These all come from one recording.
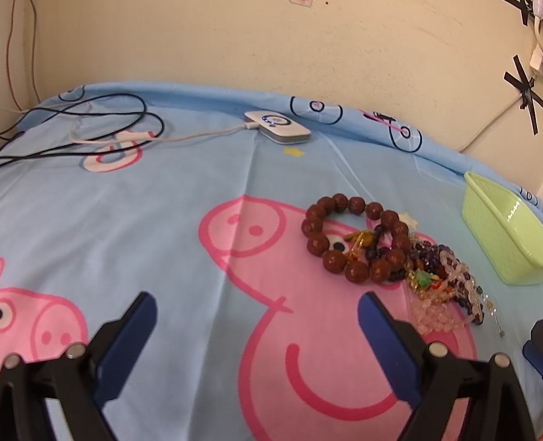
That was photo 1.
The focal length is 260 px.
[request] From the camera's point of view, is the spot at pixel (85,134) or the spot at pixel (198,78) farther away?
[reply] The spot at pixel (198,78)
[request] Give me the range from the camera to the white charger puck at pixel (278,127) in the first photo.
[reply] 13.2 inches
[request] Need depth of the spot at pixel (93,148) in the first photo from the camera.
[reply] 9.8 inches
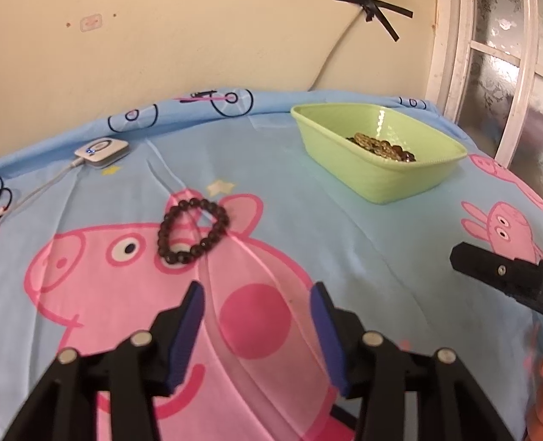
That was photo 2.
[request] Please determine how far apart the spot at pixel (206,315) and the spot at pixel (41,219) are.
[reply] 8.8 inches
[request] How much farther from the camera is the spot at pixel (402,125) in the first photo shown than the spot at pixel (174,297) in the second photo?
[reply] 9.0 inches
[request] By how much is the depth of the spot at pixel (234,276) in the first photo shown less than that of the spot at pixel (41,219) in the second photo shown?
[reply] 1.5 inches
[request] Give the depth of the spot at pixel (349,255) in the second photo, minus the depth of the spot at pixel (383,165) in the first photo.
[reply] -6.0 inches
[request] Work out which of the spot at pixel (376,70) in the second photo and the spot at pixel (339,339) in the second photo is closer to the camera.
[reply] The spot at pixel (339,339) in the second photo
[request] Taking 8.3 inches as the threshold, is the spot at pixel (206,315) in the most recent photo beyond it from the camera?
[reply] No
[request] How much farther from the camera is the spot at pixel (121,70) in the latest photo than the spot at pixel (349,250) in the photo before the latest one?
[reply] 4.3 inches
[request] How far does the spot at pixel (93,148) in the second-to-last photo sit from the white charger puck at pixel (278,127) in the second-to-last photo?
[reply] 9.3 inches
